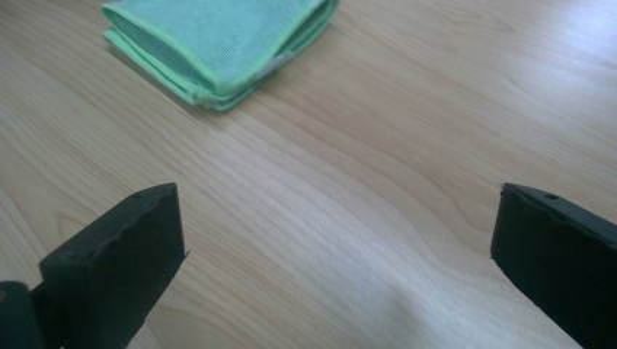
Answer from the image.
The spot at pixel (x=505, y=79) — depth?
0.205 m

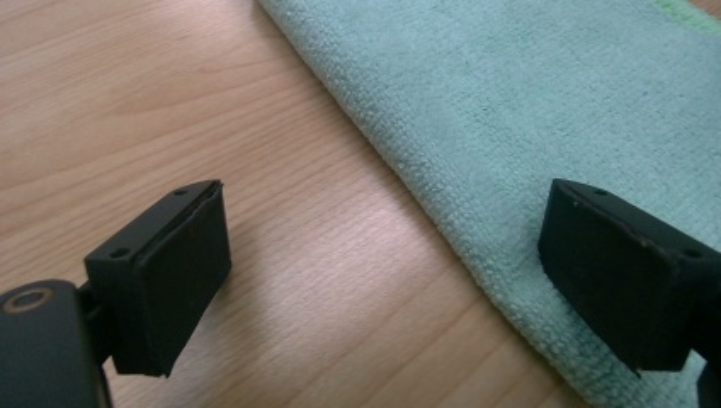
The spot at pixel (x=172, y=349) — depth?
0.068 m

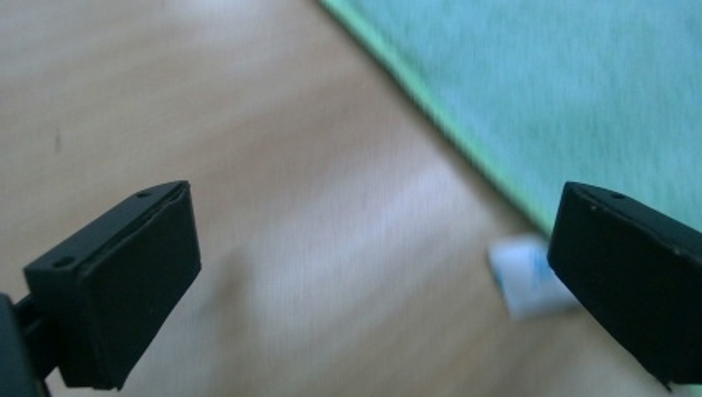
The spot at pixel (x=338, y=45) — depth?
0.152 m

